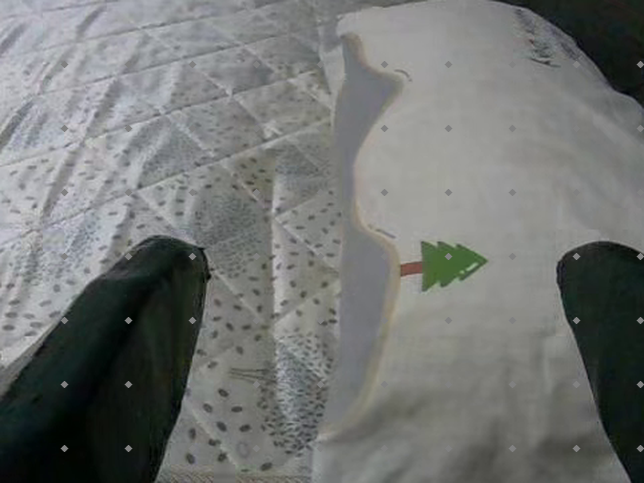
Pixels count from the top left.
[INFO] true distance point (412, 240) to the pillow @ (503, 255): 6.7 centimeters.
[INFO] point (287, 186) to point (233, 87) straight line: 19.7 centimeters.
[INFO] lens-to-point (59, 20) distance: 76.7 centimeters.
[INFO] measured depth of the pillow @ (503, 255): 37.6 centimeters.
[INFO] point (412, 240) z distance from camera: 40.6 centimeters.
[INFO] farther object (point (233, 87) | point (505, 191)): Point (233, 87).
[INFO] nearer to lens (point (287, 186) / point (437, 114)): Point (437, 114).
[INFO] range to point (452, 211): 40.7 centimeters.
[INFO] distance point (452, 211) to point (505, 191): 4.3 centimeters.
